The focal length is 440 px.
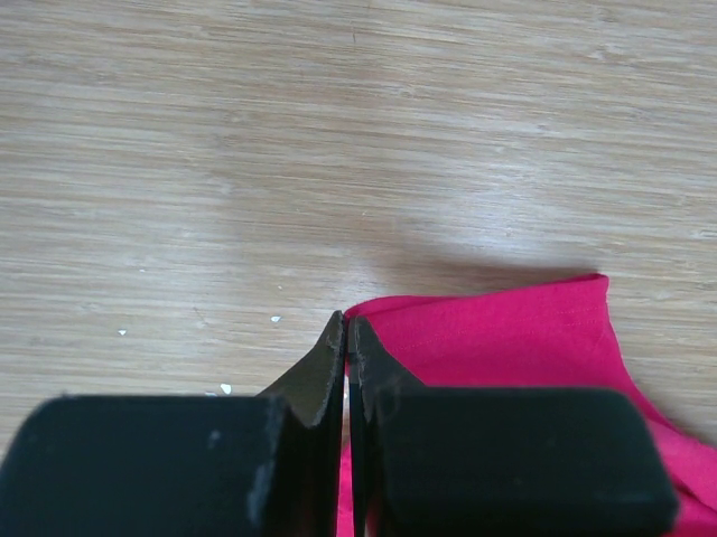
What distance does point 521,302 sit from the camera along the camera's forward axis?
23.3 cm

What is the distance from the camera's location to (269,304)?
0.758 ft

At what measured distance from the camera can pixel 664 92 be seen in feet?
0.68

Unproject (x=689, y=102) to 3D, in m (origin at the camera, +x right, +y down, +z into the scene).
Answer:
(0.158, -0.081, 0.209)

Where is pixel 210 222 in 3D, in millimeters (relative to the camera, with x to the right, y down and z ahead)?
(-74, -24, 217)

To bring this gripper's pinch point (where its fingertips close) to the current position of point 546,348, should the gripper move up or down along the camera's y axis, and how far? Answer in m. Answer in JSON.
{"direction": "down", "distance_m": 0.024}

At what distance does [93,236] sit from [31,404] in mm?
109

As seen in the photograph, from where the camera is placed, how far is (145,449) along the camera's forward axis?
31 mm

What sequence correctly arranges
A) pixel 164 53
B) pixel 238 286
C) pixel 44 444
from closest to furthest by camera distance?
1. pixel 44 444
2. pixel 164 53
3. pixel 238 286

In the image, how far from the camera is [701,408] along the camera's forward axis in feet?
0.86

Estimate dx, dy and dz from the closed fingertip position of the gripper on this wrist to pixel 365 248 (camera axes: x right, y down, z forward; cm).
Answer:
(0.7, -2.9, 7.5)

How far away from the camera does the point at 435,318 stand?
9.24 inches

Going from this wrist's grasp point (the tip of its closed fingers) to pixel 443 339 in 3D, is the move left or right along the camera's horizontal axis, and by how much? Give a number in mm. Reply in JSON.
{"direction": "right", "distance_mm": 48}

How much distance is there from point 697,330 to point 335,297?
20.6 centimetres

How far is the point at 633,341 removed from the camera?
247 millimetres

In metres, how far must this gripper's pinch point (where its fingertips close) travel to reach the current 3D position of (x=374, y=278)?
0.08

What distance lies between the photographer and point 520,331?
0.24m

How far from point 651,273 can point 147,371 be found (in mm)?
279

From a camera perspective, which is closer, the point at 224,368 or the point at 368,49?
the point at 368,49

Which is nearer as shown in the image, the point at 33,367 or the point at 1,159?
the point at 1,159

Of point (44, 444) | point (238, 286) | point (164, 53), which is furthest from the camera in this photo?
point (238, 286)

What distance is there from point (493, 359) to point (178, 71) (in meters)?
0.21

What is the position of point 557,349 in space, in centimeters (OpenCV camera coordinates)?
(10.7, 4.3, 23.8)

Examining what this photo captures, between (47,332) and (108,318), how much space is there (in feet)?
0.11

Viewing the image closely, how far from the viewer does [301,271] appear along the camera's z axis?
226mm

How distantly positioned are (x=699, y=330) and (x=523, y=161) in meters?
0.15
